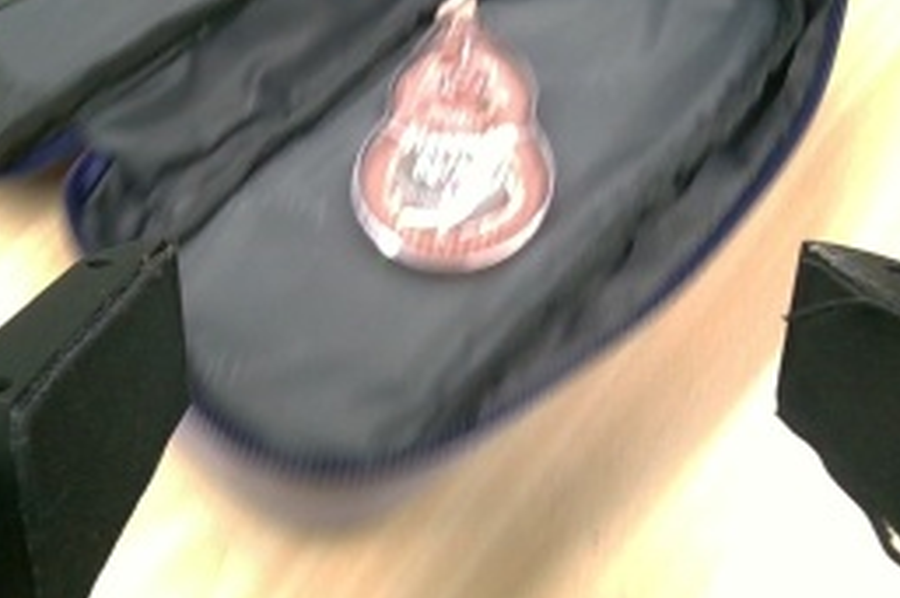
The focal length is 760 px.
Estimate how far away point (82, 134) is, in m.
0.20
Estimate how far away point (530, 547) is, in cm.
17.1
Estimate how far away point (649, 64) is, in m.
0.23
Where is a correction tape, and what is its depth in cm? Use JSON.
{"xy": [457, 173], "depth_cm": 20.9}
